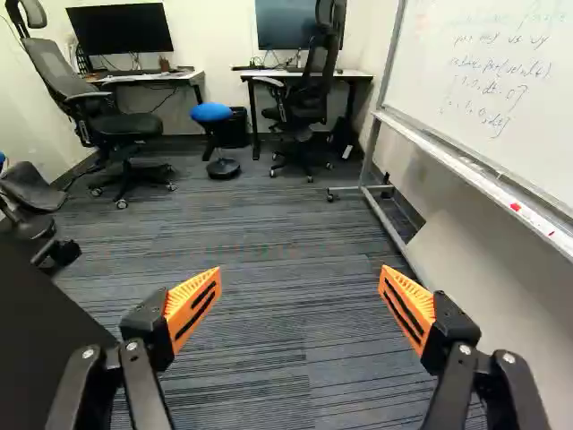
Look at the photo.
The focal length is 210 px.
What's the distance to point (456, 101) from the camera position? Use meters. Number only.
0.805

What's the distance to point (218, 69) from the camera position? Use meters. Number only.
2.283

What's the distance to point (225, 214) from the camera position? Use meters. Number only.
1.620

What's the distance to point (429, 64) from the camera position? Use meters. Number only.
0.928

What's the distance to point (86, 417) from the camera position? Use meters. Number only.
0.079

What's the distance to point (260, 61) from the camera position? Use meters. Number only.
2.243

